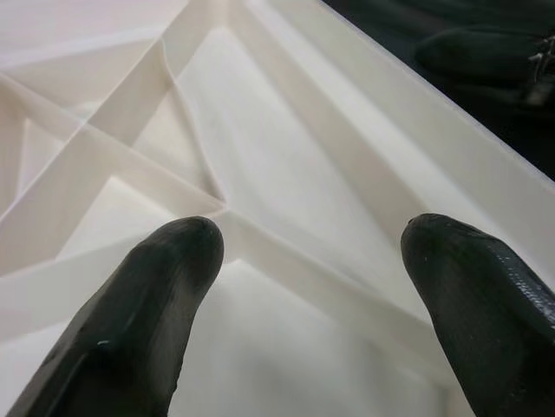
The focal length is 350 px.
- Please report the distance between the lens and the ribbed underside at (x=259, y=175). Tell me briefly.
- 160 mm, roughly.
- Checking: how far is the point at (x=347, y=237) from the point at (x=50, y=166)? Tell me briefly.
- It's about 117 mm.
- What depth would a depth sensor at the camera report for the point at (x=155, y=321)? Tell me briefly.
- It's about 61 mm away.
